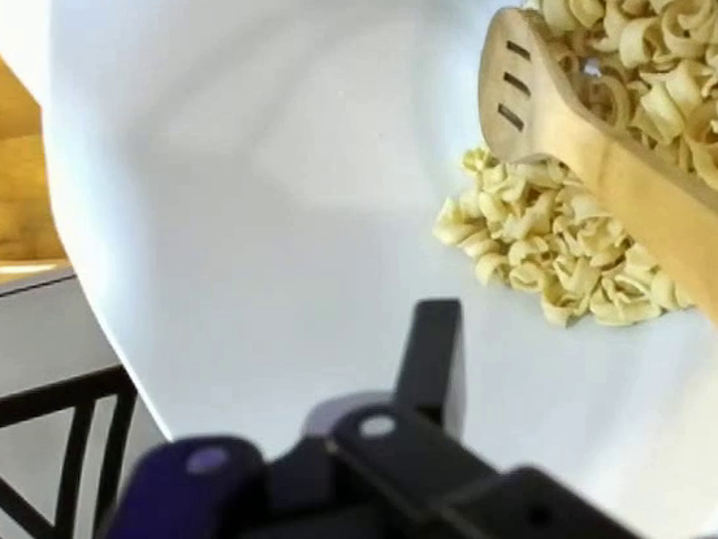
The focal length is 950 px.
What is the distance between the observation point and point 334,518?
0.116 meters

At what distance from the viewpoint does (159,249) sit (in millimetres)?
397

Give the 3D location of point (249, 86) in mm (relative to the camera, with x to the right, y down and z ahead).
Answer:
(-42, -73, 398)

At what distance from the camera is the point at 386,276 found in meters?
0.422

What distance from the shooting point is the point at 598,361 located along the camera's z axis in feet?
1.246

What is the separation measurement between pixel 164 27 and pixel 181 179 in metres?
0.059

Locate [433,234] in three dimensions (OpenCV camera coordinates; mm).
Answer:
(34, -15, 428)

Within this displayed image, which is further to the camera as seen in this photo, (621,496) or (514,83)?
(514,83)

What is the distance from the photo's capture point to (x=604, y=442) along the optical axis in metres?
0.363

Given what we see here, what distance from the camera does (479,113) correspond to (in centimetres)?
42.3

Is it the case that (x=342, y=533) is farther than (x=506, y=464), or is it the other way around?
(x=506, y=464)

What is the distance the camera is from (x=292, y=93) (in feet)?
1.336

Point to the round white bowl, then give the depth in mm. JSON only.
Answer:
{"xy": [271, 91], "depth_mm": 403}

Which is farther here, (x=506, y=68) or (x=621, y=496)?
(x=506, y=68)

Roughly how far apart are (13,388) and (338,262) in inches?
66.40

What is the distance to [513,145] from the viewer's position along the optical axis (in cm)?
37.7

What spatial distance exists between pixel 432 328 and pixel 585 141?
154 millimetres

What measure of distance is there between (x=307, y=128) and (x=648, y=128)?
148 mm
